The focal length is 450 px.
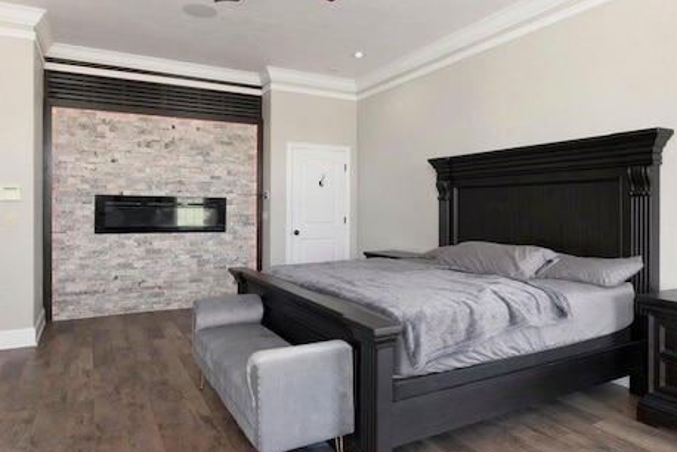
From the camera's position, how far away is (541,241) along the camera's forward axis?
3.75m

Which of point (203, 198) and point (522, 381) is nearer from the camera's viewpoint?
point (522, 381)

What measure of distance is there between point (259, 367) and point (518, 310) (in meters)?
1.40

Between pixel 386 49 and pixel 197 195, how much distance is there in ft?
9.37

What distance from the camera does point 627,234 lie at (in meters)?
3.12

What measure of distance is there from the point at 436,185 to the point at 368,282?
2136 millimetres

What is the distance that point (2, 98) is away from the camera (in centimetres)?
389

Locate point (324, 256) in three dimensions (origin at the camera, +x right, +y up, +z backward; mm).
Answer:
(-189, -398, -6074)

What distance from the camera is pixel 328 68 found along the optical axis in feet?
18.1

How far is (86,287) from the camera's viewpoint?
5116mm

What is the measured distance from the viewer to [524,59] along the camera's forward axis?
152 inches

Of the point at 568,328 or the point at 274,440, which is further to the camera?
the point at 568,328

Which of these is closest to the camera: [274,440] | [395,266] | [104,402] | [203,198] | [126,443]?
[274,440]

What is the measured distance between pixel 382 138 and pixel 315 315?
11.8 feet

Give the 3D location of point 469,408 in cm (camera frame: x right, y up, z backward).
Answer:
(65, -90, -230)

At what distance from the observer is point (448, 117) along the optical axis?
15.3ft

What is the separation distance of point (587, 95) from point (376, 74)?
276cm

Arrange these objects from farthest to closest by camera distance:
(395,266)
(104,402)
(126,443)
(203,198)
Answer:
(203,198)
(395,266)
(104,402)
(126,443)

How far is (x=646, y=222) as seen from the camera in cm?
303

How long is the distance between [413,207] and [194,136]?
9.29 feet

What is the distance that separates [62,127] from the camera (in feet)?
16.2

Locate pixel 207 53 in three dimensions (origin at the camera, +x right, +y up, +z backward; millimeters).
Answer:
(-1475, 1944, -5017)
